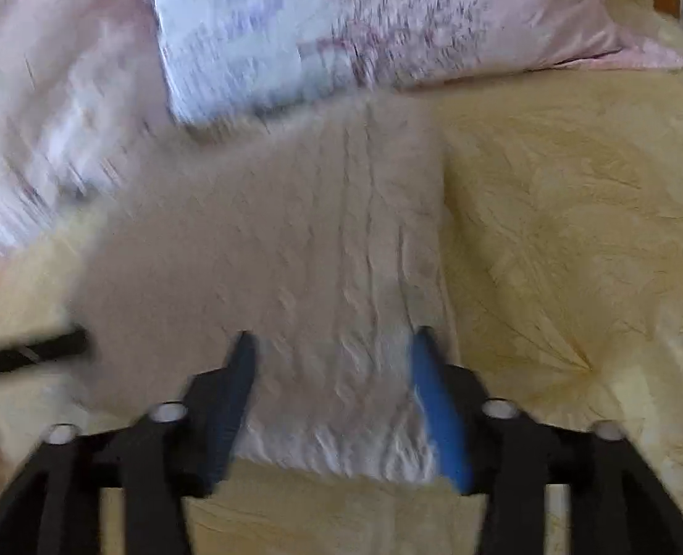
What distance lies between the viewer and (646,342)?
0.131m

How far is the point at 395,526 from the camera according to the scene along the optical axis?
5.03 inches

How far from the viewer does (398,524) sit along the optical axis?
0.419ft

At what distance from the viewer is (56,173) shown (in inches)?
13.71

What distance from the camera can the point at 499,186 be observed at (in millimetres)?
205

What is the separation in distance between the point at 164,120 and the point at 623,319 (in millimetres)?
409

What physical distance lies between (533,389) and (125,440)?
151 millimetres

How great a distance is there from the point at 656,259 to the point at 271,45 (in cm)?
29.4

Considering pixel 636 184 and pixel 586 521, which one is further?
pixel 636 184

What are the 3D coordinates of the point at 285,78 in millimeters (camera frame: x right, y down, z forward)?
(-43, -153, 263)

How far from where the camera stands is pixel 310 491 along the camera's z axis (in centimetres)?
15.0

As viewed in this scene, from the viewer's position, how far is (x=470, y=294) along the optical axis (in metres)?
0.179

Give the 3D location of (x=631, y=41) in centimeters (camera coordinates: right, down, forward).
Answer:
(27.2, -20.8, 22.1)

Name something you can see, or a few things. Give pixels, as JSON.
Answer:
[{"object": "garment", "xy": [310, 242]}]

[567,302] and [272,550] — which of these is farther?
[567,302]

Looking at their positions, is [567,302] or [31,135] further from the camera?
[31,135]

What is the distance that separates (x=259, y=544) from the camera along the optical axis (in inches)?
5.52

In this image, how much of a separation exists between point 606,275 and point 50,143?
0.526 m
